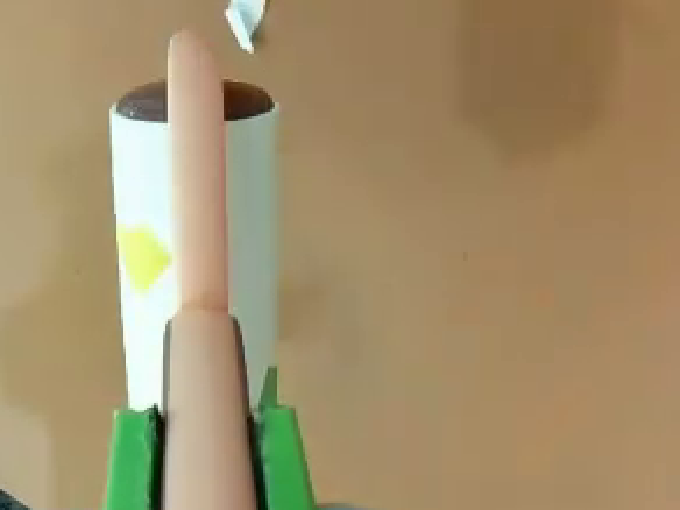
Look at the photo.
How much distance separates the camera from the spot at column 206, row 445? ~14.0 centimetres
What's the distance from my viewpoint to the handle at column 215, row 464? ~13.6 centimetres
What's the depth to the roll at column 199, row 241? ~16.2 centimetres
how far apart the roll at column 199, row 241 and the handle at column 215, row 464 ~4.6 centimetres
